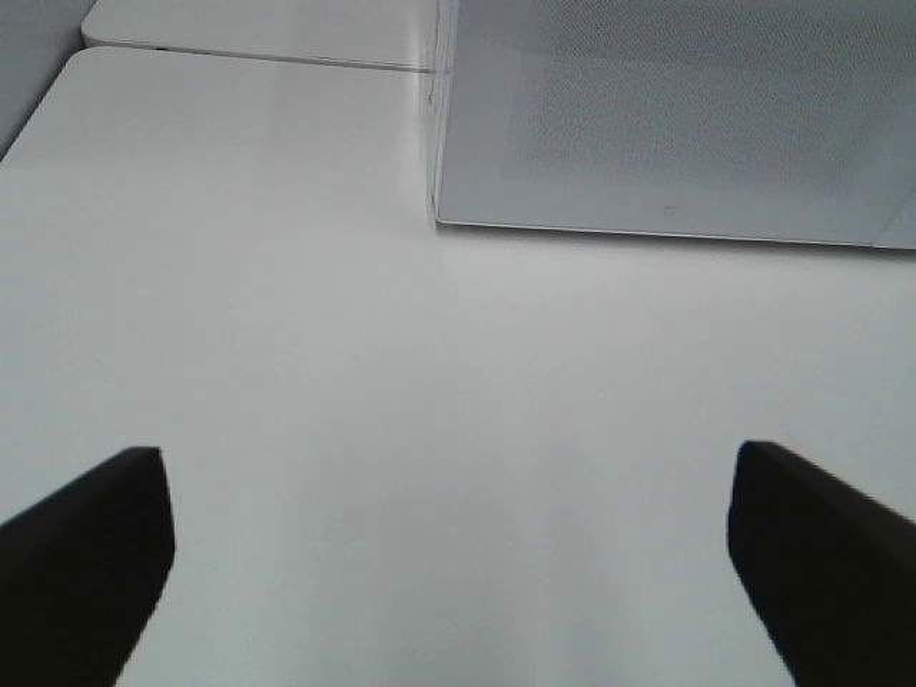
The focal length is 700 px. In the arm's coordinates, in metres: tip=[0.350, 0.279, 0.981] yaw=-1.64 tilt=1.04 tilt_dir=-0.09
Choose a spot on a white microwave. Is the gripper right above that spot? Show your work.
White microwave: at (673, 118)
Going straight down, the gripper lands: below the picture
Offset right in the picture ≈ 0.152 m
Offset up in the picture ≈ 0.334 m
Picture right, in the arm's axes = (cos(yaw), sin(yaw)) = (cos(-1.64), sin(-1.64)) = (-0.069, -0.998)
Picture up, in the arm's axes = (-sin(yaw), cos(yaw)) = (0.998, -0.069)
Move = offset right · picture right + offset up · picture up = 0.152 · (-0.069, -0.998) + 0.334 · (0.998, -0.069) = (0.323, -0.175) m
Goal = tip + move = (0.350, 0.279) + (0.323, -0.175) = (0.673, 0.104) m
Length of the move = √(0.323² + (-0.175)²) = 0.367 m
Lined up (within 0.02 m)? 0.367 ≥ 0.02, so no
